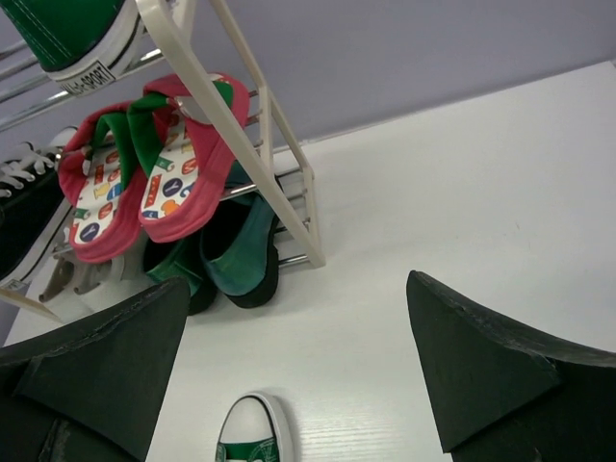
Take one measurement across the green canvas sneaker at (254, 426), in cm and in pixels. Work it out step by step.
Real size: about 7.6 cm
Endpoints: (222, 426), (288, 426)
Size in the image = 288 - 222 = 66 px
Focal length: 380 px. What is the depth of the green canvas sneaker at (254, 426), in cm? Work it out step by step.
Depth = focal length * real size / size in the image = 380 * 7.6 / 66 = 43.8 cm
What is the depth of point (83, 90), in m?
0.277
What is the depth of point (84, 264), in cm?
57.8
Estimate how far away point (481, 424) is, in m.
0.085
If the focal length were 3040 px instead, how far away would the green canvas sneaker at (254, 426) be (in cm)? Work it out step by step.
Depth = focal length * real size / size in the image = 3040 * 7.6 / 66 = 350.1 cm
